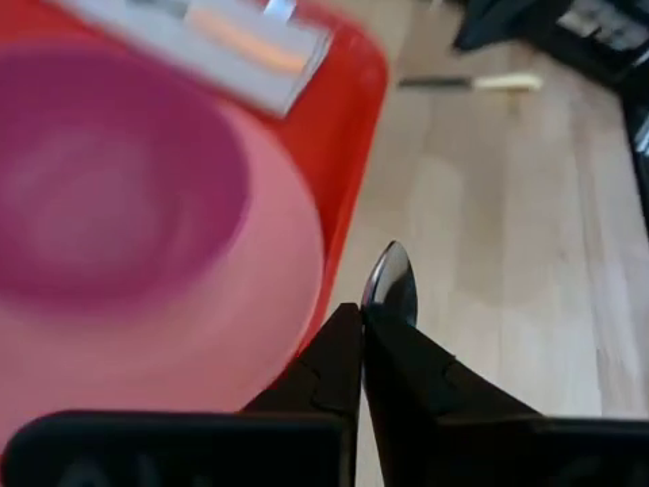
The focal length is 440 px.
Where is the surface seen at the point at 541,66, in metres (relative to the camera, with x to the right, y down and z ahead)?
(0.290, -0.237, 0.599)

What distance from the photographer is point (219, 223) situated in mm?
240

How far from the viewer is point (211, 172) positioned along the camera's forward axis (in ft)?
0.805

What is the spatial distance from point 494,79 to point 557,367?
34.7 centimetres

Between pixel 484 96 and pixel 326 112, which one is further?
pixel 484 96

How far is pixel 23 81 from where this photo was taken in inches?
8.57

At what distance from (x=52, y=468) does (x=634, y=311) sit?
1.649 feet

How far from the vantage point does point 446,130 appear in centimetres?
44.7

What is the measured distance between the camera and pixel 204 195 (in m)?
0.249

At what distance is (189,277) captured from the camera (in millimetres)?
259

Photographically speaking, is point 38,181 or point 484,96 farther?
point 484,96

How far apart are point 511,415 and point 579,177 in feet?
1.714

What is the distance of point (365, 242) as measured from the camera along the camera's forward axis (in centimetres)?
33.8

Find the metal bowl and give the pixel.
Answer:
(391,282)

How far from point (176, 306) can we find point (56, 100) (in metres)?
0.133

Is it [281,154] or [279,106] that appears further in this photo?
[279,106]

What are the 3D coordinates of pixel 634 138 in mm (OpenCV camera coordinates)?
(406, -138, 591)

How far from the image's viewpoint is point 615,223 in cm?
48.4
